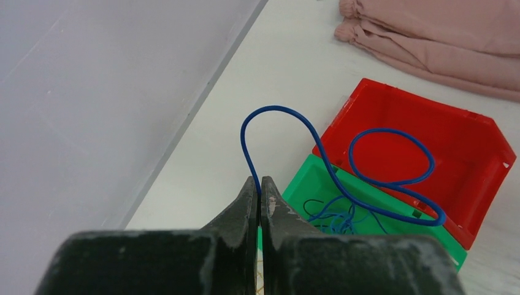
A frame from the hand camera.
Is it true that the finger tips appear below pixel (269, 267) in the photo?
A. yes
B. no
B. no
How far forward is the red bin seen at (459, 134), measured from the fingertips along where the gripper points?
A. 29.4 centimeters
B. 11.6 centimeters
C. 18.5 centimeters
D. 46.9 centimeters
B. 11.6 centimeters
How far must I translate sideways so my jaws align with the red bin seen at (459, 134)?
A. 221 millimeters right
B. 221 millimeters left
A. 221 millimeters right
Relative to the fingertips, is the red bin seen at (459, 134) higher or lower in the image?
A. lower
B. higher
B. higher
